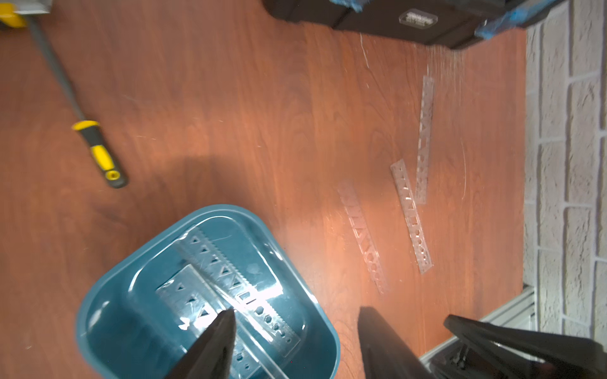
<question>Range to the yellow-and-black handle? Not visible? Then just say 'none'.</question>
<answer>19.6 centimeters</answer>
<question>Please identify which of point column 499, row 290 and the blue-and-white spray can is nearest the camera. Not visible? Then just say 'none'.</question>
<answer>none</answer>
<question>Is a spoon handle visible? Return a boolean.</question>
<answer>false</answer>
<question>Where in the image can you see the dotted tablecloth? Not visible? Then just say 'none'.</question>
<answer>none</answer>
